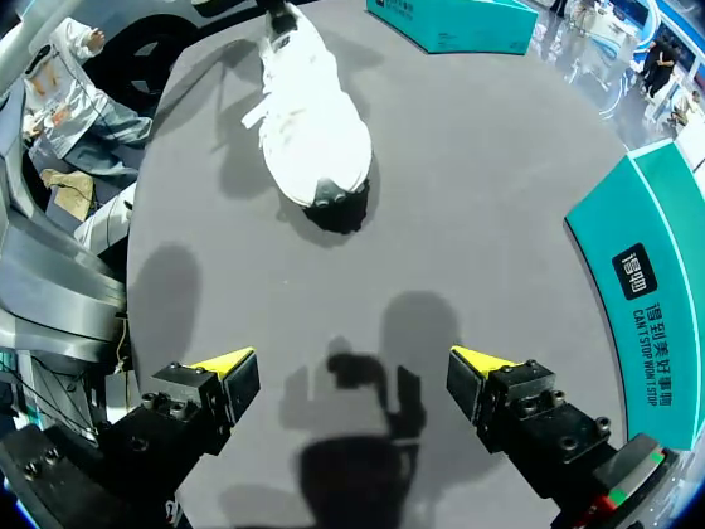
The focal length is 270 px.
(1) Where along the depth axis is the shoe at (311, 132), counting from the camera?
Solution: Close to 21.1 centimeters.
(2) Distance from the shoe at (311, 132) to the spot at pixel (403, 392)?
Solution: 25.1 centimeters
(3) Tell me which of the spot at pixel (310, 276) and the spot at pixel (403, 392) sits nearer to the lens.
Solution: It's the spot at pixel (403, 392).
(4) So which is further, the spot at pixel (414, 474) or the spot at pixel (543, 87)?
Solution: The spot at pixel (543, 87) lies farther out.
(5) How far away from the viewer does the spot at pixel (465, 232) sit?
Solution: Estimated at 27.5 centimeters.
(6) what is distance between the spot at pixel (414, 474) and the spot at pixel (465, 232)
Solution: Around 26.3 centimeters, point to point.
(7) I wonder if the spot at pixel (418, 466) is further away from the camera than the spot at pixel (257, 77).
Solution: Nope
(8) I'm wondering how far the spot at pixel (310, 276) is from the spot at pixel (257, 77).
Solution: ~43.9 centimeters
